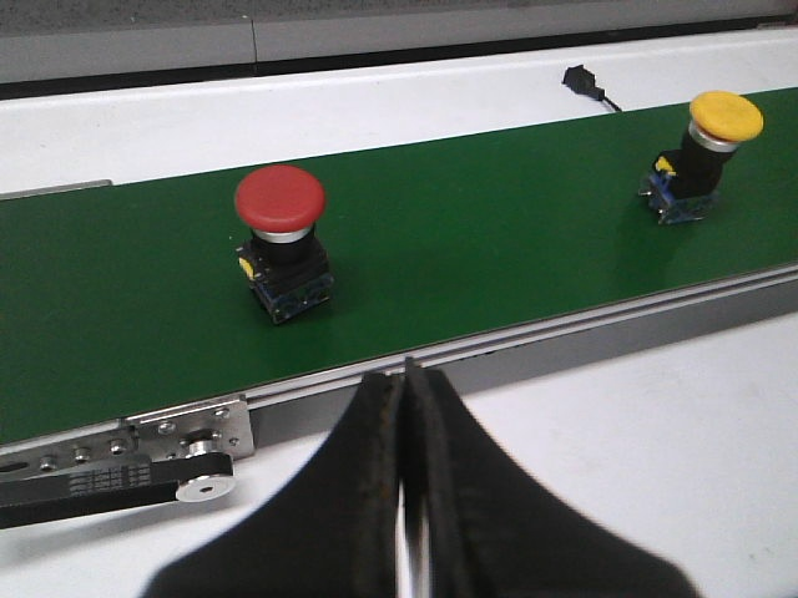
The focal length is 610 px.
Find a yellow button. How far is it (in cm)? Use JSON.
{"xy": [725, 115], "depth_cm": 32.6}
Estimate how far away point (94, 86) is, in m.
0.51
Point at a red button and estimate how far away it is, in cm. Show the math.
Position in the image: (278, 198)
Endpoints: (236, 198), (324, 198)
Apparent size = 324 - 236 = 88 px
Real size ≈ 3.7 cm
Depth = focal length * real size / apparent size = 610 * 3.7 / 88 = 25.6 cm
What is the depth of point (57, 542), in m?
0.30
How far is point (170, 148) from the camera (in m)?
0.48
